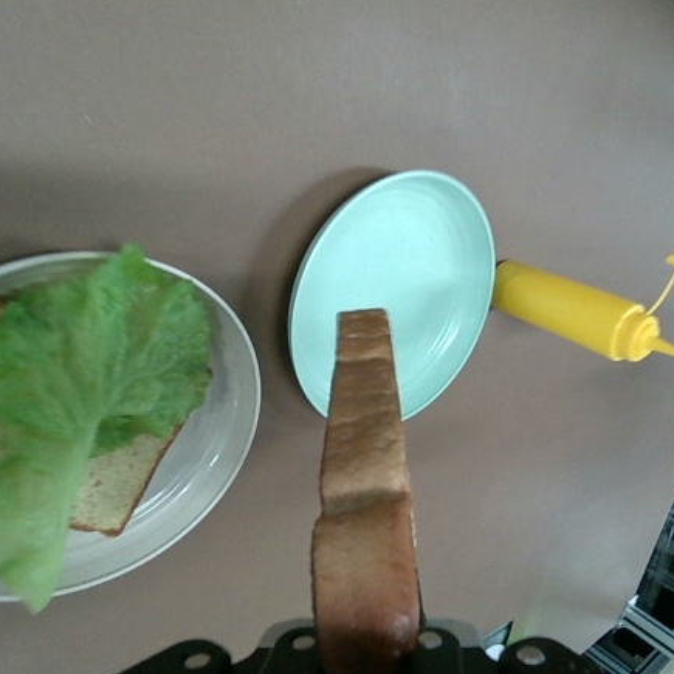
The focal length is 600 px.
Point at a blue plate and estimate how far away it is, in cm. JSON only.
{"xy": [405, 248], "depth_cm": 46.5}
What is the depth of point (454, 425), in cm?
61.5
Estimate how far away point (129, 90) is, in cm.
29.8
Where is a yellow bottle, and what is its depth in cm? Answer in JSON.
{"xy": [612, 326], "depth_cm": 47.6}
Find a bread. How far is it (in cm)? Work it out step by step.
Location: (364, 566)
Edges: (316, 524), (410, 517)
Apparent span = √((410 − 316)² + (524 − 517)²) = 94 px
Physical span ≈ 1.8 cm
Depth = focal length × physical span / apparent span = 600 × 1.8 / 94 = 11.5 cm
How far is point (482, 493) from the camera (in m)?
0.717
